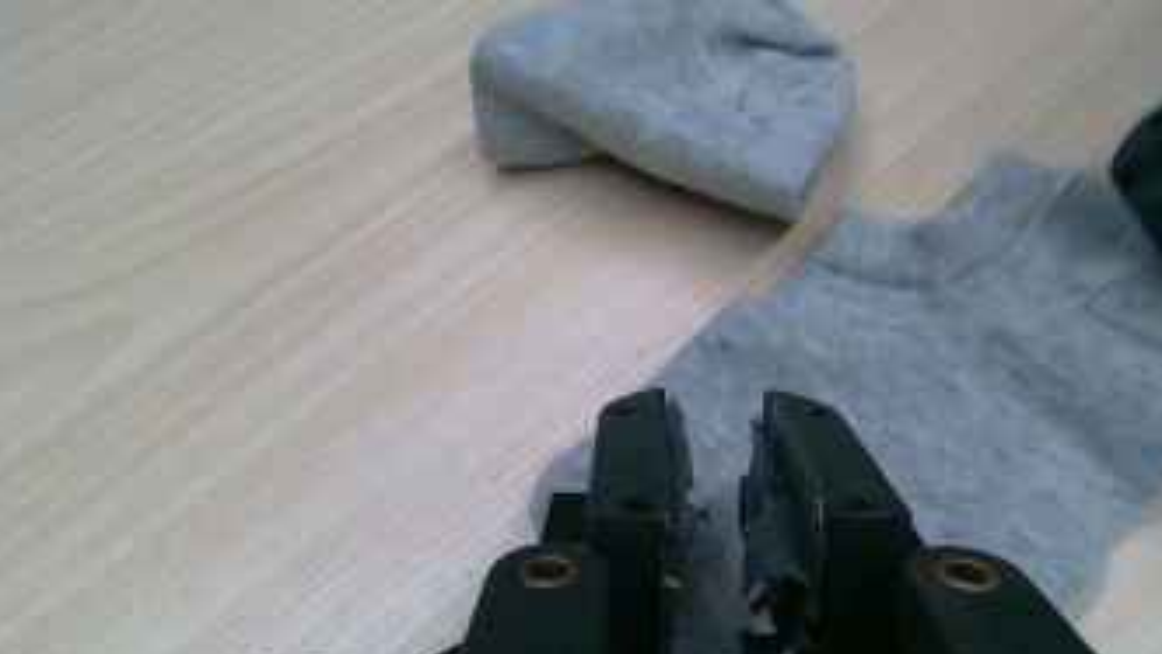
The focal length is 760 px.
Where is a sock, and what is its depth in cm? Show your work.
Location: (1041, 361)
Edge pixels: (752, 298), (1056, 602)
Apparent size = √((1056 - 752)² + (602 - 298)²) = 430 px
Real size ≈ 7.9 cm
Distance = focal length · real size / apparent size = 760 · 7.9 / 430 = 14.0 cm
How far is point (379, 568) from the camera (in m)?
0.133
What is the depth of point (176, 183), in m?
0.186
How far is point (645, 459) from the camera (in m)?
0.083
